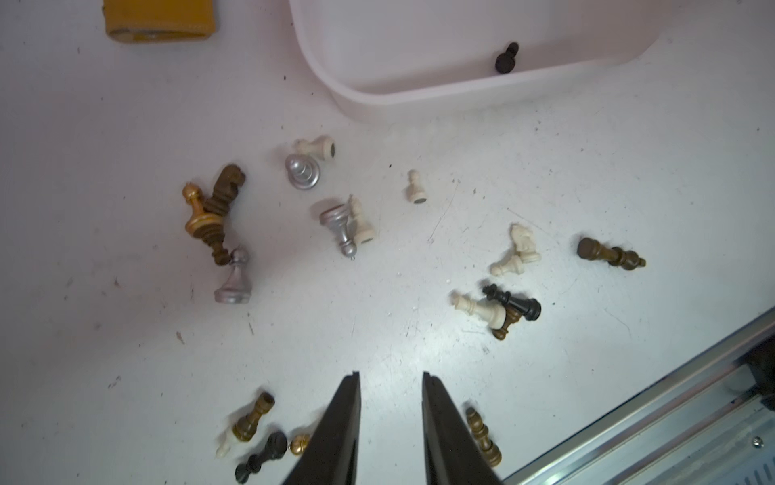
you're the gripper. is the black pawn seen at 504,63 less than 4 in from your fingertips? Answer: No.
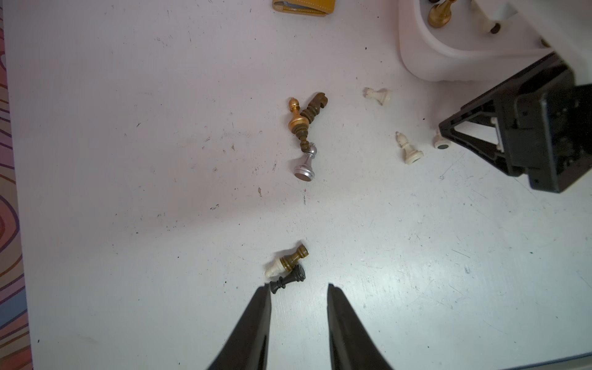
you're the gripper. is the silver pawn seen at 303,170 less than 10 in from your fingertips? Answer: Yes.
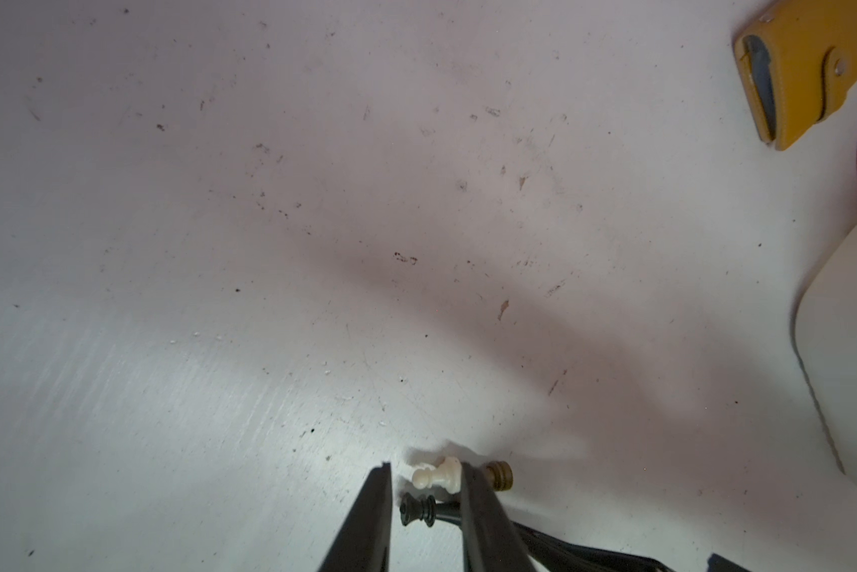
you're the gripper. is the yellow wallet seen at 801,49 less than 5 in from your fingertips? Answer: No.
